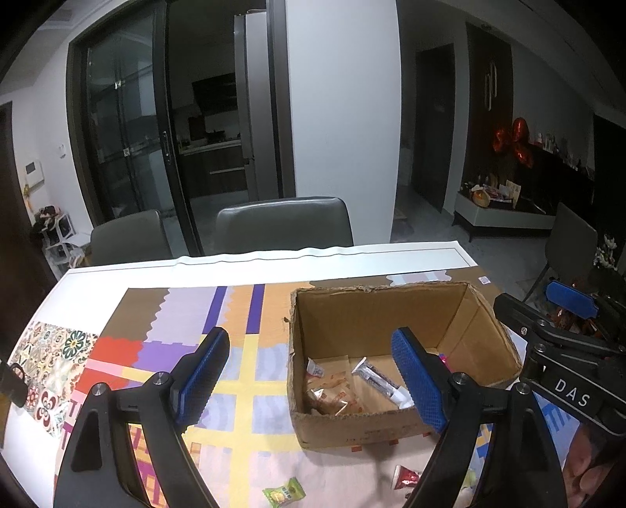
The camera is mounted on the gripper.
What's the z-distance of the orange snack pack at (x=333, y=397) from the camera? A rough figure will do.

258 millimetres

Guess how far the open cardboard box at (x=376, y=313) is from the lens. A rough figure will do.

290 millimetres

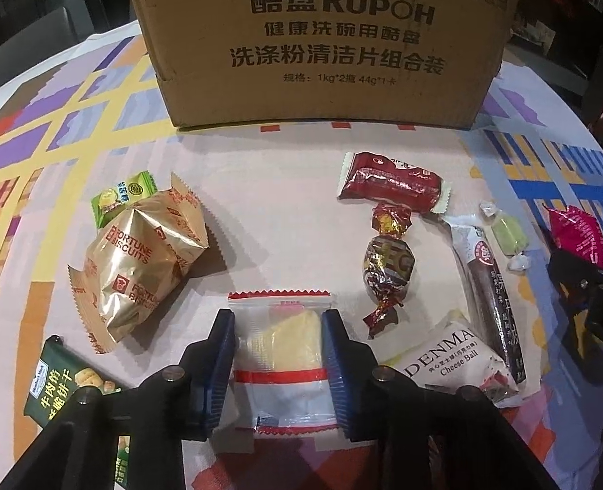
What's the z-distance of the red packet at (x=393, y=182) from the camera? A rough figure will do.

151 millimetres

Guess how far the yellow cake at (x=284, y=345) is from the lens. A rough figure will do.

113 millimetres

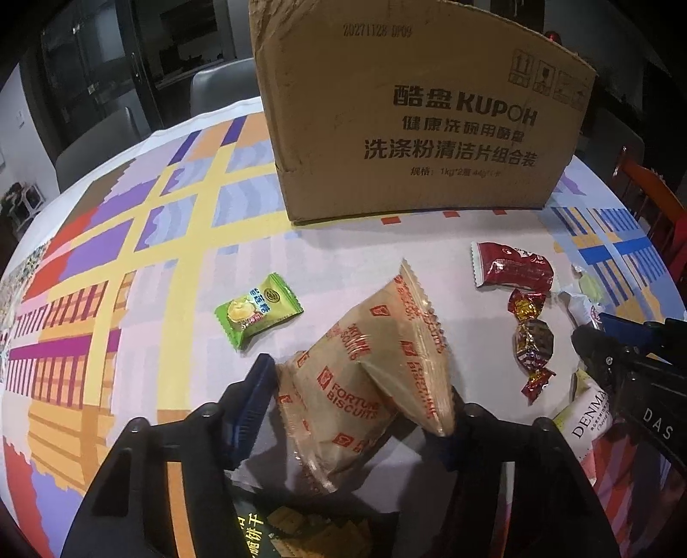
What's the z-distance of the green candy packet at (x=258, y=309) from the camera? A rough figure will do.

132 millimetres

Guess how far the open cardboard box at (x=420, y=129) is from the lens. A rough figure will do.

126 millimetres

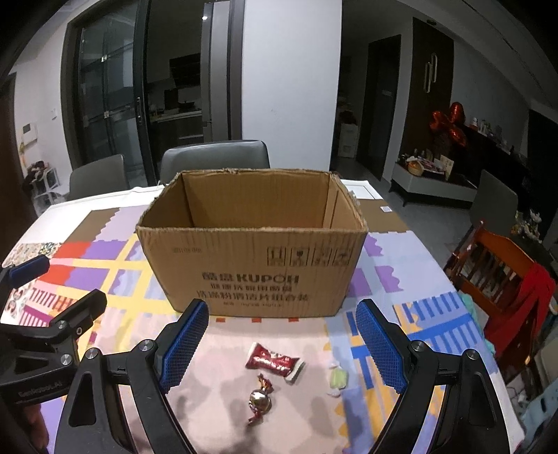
What's the z-distance of the red snack packet at (x=274, y=361) from the camera? A rough figure will do.

216 millimetres

Guess how far the pale green candy at (x=337, y=379) is from the lens. A rough figure will do.

204 millimetres

